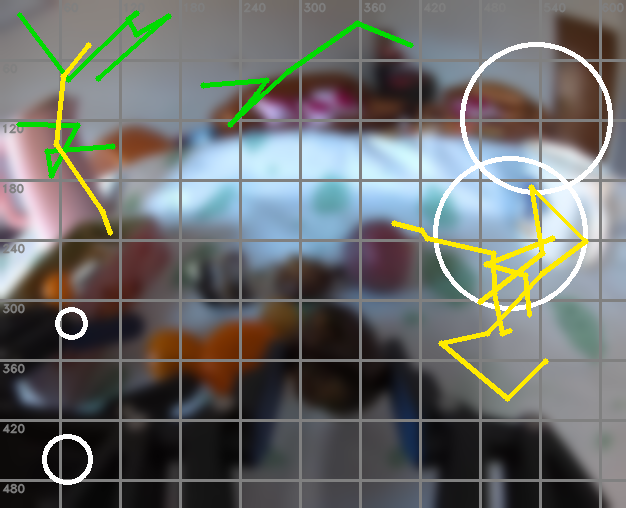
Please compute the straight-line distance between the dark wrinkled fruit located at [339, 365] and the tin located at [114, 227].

0.316 m

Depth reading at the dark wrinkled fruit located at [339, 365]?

0.096 m

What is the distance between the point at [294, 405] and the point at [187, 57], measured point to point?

2.888 m

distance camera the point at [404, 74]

3.235 m

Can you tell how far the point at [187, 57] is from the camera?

2.053 m

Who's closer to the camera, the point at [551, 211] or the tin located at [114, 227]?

The point at [551, 211]

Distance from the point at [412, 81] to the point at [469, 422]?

4.060 m

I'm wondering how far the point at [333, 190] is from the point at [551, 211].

0.236 m

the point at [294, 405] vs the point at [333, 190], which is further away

The point at [333, 190]

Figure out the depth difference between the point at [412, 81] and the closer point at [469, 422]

3.143 m

